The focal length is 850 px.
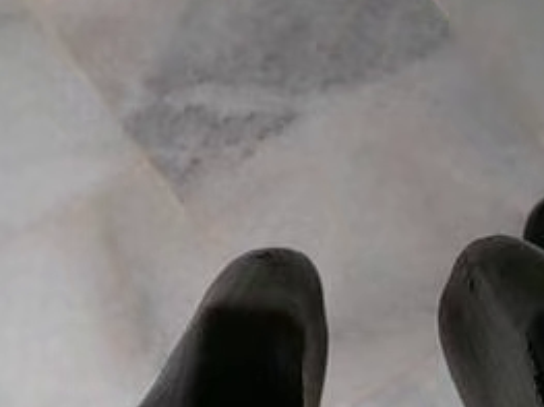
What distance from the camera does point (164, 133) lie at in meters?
0.693

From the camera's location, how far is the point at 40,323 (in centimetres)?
72.2

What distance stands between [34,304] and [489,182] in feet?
1.274

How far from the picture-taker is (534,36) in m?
0.633

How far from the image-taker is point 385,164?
0.656 meters

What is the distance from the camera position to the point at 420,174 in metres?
0.651

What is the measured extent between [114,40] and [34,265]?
200mm

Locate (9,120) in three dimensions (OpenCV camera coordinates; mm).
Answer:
(-219, -69, 723)

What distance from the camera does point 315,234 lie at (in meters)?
0.668

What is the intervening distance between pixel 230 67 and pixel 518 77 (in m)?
0.225

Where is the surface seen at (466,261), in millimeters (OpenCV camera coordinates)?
(27, 8, 114)

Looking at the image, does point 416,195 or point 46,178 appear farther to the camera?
point 46,178

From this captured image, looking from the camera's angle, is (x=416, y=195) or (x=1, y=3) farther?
(x=1, y=3)

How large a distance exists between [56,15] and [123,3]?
0.191ft

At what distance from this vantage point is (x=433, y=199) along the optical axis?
2.130ft

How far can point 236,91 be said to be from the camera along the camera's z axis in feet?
2.231

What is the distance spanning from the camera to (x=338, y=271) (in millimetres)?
665

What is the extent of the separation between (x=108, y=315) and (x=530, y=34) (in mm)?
406

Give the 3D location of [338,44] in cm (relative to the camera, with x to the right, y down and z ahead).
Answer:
(5.2, -12.5, 66.3)

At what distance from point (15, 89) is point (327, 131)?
0.266 metres
